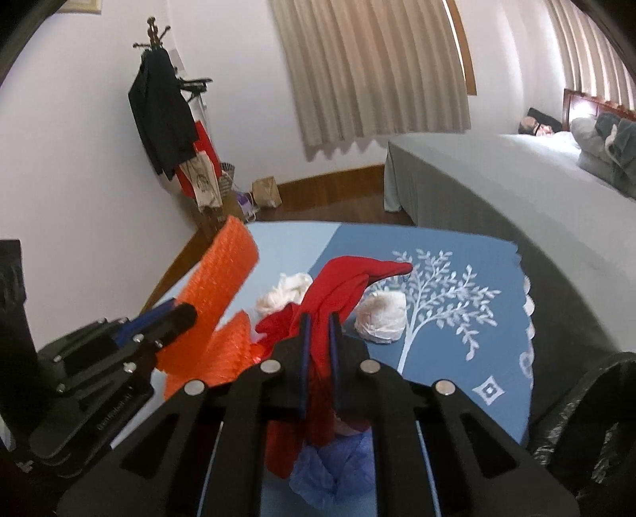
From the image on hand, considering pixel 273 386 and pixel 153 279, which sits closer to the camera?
pixel 273 386

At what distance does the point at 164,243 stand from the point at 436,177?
4.910ft

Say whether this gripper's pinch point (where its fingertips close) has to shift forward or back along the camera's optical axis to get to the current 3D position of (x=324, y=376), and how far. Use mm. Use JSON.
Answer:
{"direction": "back", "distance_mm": 35}

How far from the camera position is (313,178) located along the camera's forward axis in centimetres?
202.6

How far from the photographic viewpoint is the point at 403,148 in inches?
48.69

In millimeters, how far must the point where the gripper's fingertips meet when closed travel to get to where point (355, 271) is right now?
41

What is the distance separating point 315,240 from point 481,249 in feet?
0.950

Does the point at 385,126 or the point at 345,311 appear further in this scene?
the point at 385,126

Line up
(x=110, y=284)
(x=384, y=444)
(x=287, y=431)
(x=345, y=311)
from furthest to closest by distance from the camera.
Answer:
(x=110, y=284), (x=345, y=311), (x=287, y=431), (x=384, y=444)

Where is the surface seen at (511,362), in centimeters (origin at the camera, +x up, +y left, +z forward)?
(-10.4, -19.7, 17.4)

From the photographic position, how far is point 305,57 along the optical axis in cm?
139.9

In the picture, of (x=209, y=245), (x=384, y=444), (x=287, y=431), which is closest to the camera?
(x=384, y=444)

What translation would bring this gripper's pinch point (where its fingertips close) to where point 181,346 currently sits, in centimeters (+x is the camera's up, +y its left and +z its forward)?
(-2.3, 9.7, 1.3)

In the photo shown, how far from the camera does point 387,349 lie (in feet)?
0.775

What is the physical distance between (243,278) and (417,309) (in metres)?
0.199

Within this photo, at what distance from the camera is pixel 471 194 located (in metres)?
0.650

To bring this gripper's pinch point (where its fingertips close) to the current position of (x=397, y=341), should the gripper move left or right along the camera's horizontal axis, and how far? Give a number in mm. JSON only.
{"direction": "right", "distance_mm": 82}

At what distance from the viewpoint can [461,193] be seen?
714 millimetres

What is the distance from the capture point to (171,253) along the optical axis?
1321mm

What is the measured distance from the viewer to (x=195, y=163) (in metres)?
1.178

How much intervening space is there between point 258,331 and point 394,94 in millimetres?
2038

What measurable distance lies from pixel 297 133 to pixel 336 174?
0.496m

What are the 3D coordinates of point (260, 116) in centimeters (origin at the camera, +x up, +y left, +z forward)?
(119.6, 48.9, 171.8)

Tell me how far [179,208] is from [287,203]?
3.182 ft

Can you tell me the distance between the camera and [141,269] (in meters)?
1.032

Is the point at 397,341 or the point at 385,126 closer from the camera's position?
the point at 397,341

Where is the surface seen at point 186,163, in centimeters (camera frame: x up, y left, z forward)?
(53.6, 73.2, 112.2)
